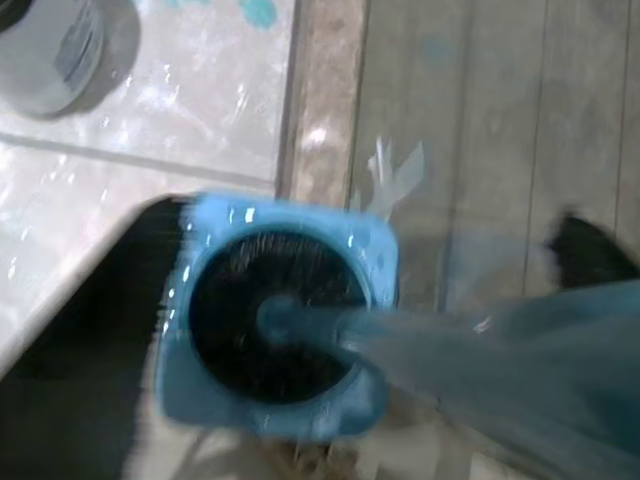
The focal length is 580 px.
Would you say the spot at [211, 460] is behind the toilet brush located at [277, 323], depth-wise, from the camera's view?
yes
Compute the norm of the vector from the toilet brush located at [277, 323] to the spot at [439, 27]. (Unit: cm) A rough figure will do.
29 centimeters
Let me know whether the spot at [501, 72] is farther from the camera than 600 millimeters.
no
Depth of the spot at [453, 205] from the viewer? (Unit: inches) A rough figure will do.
16 inches
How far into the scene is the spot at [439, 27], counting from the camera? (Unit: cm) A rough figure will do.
42 centimeters
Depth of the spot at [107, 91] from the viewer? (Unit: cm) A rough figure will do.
40 centimeters
